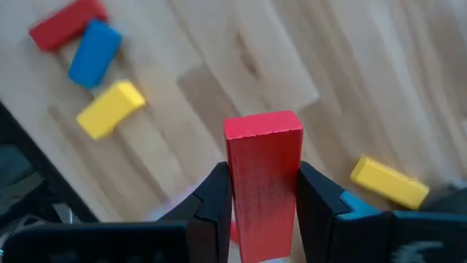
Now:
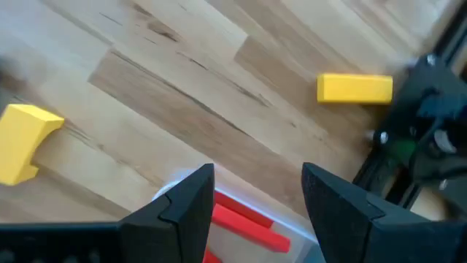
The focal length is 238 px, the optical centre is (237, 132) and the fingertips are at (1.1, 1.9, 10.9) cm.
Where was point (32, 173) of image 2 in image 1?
[109, 133]
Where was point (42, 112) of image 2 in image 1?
[134, 93]
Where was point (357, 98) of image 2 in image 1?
[387, 192]
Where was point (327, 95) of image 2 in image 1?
[361, 177]
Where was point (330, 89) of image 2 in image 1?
[365, 174]
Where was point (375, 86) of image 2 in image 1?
[408, 190]
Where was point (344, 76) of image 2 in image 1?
[385, 169]
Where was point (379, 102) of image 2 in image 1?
[406, 205]
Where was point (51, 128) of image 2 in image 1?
[135, 109]
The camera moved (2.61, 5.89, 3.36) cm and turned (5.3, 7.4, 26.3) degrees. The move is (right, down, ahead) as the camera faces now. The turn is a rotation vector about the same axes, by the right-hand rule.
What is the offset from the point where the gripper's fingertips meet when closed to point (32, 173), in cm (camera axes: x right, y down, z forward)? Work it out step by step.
Same point in image 1: (109, 133)
Lens distortion: small
Without the rotation = (109, 133) rotated by (-5.3, -7.4, -26.3) degrees = (85, 225)
Shift in x = 85 - 32 = 53 px
Pixels from centre = 85 - 237 = -152 px
Depth = (focal length * move right - pixels from centre * move ahead) / shift = (238 * 2.61 - (-152) * 3.36) / 53 = (621.18 - (-510.72)) / 53 = 1131.9 / 53 = 21.4 cm
Right of the camera: about -18.8 cm
Down from the camera: about 3.7 cm
Offset = (right, down, depth) - fingertips = (-18.8, 3.7, 21.4) - (1.1, 1.9, 10.9) = (-19.9, 1.8, 10.5) cm
Would closing now pinch that exact spot? no
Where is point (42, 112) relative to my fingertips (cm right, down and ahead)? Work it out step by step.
Same point in image 1: (134, 93)
Lens distortion: small
Without the rotation = (134, 93) rotated by (-5.3, -7.4, -26.3) degrees = (94, 173)
Shift in y = 173 - 112 = 61 px
Pixels from centre = 173 - 132 = 41 px
Depth = (focal length * move down - pixels from centre * move ahead) / shift = (238 * 5.89 - 41 * 3.36) / 61 = (1401.82 - 137.76) / 61 = 1264.06 / 61 = 20.7 cm
Right of the camera: about -17.2 cm
Down from the camera: about -1.8 cm
Offset = (right, down, depth) - fingertips = (-17.2, -1.8, 20.7) - (1.1, 1.9, 10.9) = (-18.3, -3.7, 9.8) cm
Would closing now pinch that exact spot? no
